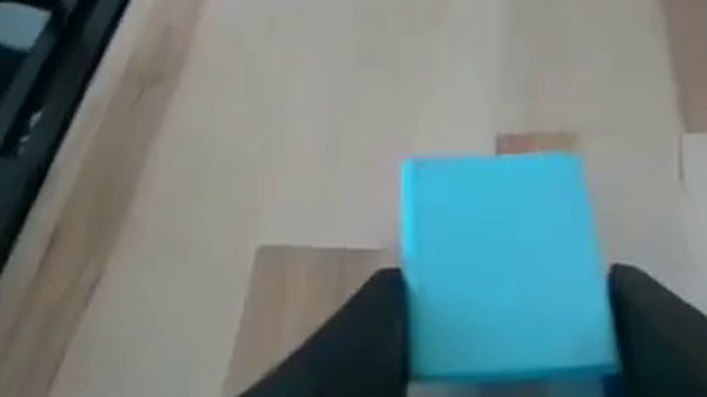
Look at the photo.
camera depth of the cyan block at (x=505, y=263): 105 millimetres.
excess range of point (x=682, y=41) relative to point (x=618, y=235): 22 millimetres.
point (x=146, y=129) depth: 180 millimetres.
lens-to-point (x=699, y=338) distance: 76 millimetres.
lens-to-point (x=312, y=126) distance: 166 millimetres.
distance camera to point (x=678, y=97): 144 millimetres.
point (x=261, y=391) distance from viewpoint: 68 millimetres.
